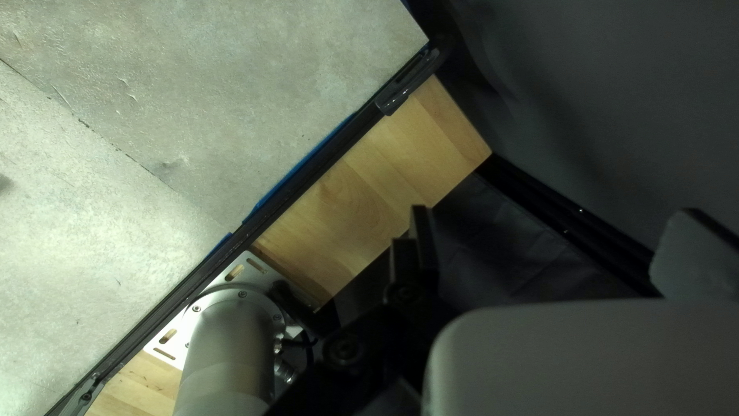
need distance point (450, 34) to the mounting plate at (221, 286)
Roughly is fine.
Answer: 39 cm
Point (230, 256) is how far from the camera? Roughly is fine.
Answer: 48 cm
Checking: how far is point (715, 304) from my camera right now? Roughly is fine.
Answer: 8 cm
